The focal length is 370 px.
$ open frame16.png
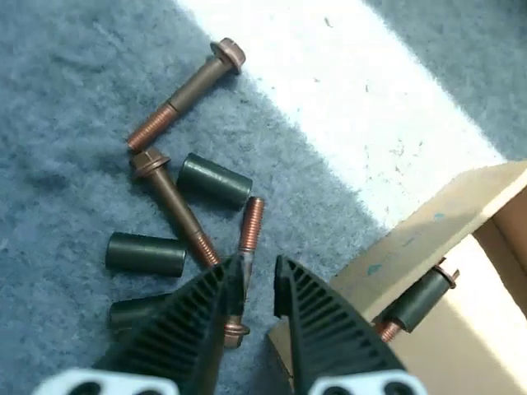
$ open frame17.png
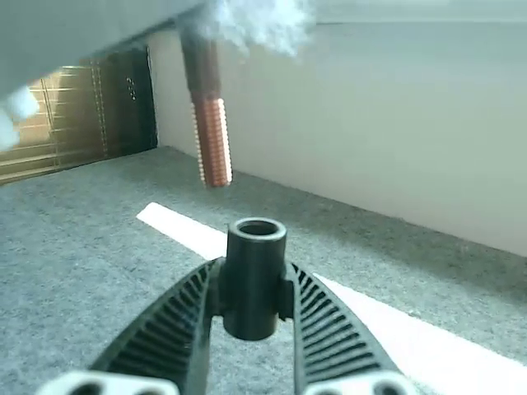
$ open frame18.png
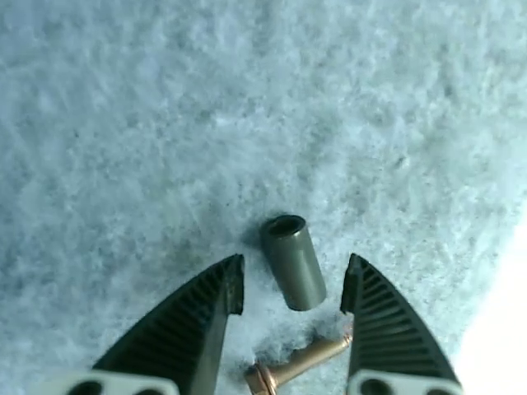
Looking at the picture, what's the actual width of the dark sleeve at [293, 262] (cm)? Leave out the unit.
1.8
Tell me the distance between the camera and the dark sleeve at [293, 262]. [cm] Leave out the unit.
13.8
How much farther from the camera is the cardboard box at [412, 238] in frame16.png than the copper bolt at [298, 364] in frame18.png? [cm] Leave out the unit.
2.7
